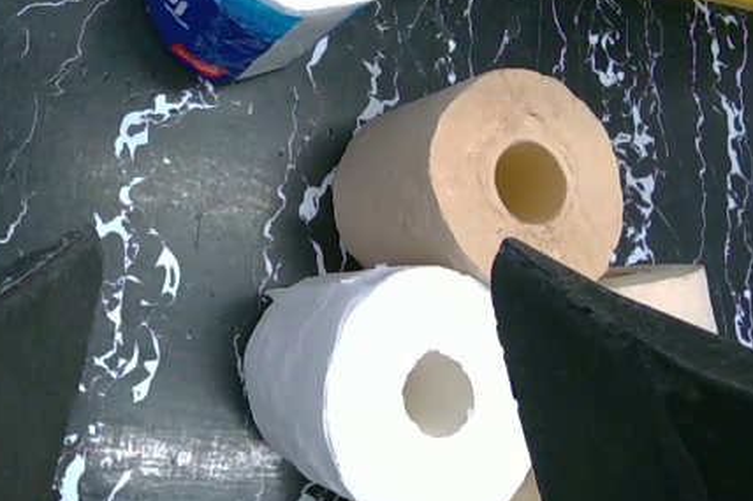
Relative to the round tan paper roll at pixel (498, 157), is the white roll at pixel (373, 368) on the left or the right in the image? Left.
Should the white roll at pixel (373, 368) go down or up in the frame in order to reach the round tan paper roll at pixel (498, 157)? Up.
